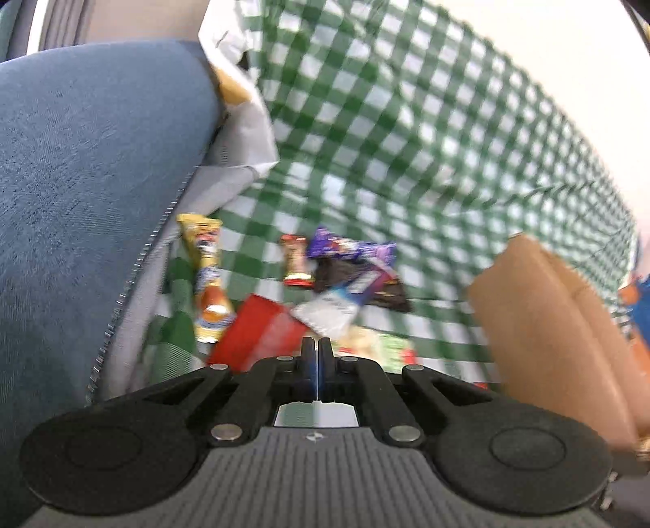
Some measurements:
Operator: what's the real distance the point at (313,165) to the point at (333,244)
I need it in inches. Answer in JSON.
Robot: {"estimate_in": 8.3}
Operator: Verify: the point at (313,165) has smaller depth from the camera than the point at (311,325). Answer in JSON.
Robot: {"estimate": false}
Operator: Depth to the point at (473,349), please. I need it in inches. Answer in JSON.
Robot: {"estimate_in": 13.6}
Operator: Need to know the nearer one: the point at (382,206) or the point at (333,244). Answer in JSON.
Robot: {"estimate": "point at (333,244)"}
